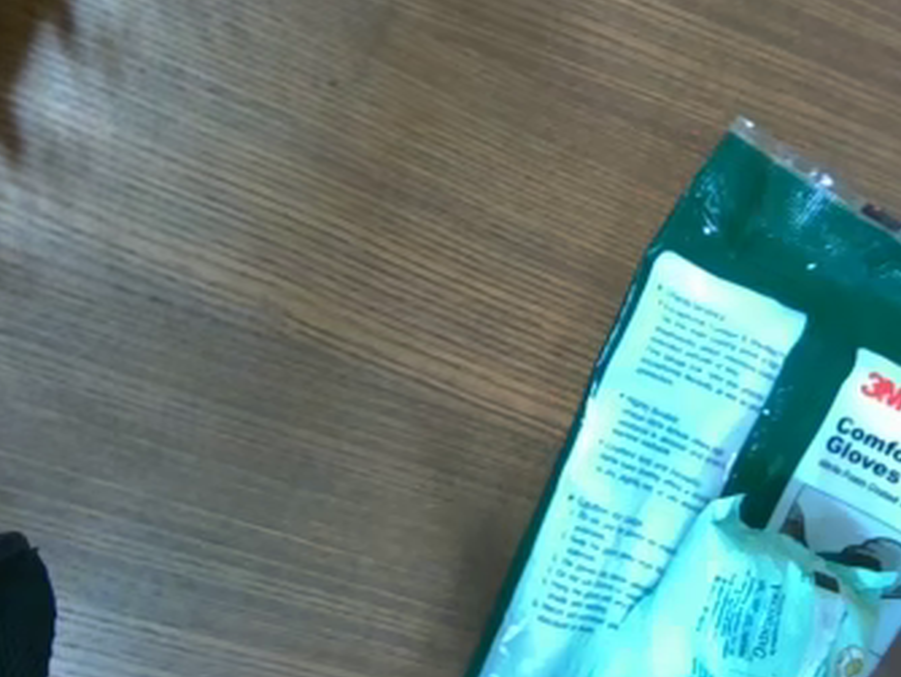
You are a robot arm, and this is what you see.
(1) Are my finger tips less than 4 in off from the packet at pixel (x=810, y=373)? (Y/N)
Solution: N
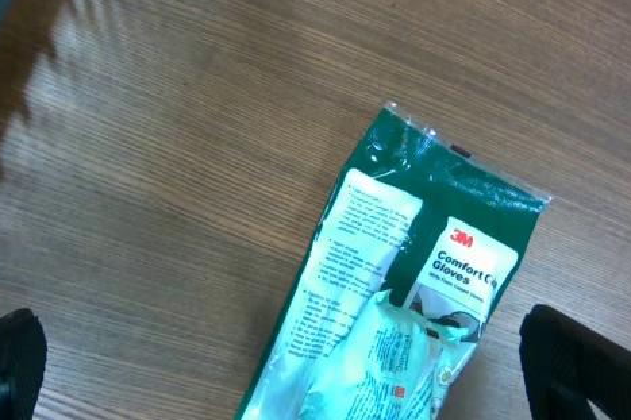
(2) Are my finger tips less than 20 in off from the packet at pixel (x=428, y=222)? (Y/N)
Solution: Y
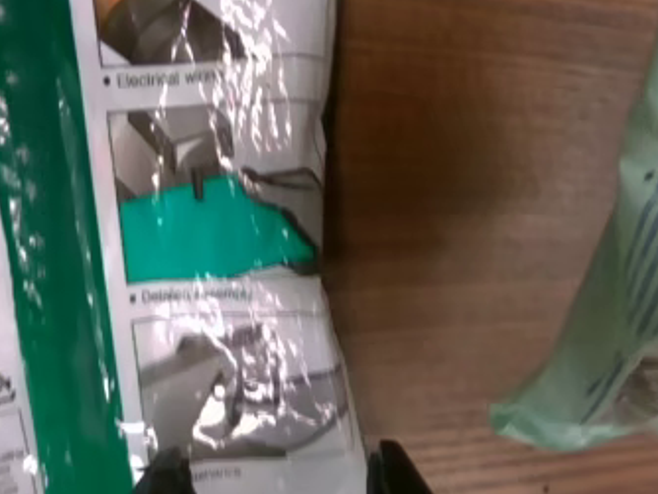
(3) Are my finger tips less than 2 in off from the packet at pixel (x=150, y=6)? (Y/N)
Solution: N
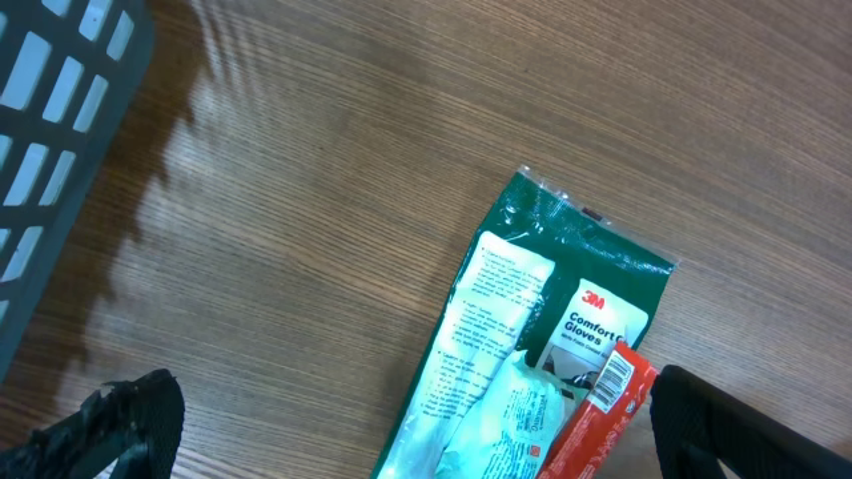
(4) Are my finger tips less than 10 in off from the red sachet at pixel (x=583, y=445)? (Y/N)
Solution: Y
